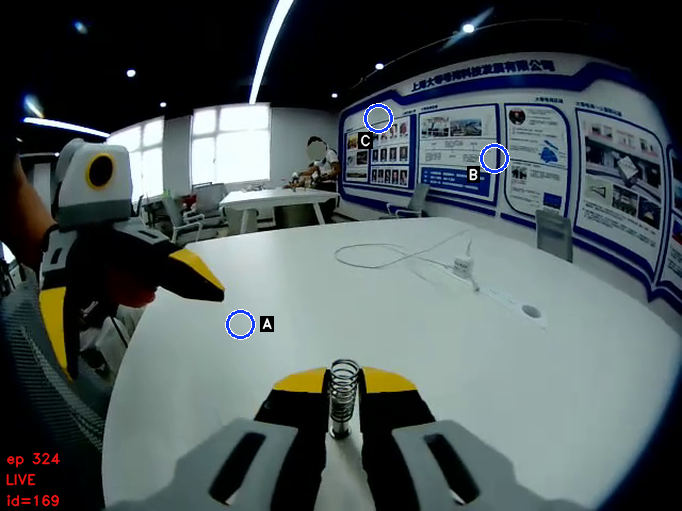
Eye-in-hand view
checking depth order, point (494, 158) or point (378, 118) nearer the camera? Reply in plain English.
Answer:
Point (494, 158), by the look of it.
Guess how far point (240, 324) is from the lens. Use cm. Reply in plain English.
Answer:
About 26 centimetres from the camera.
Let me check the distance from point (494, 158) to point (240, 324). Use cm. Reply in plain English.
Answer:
About 238 centimetres.
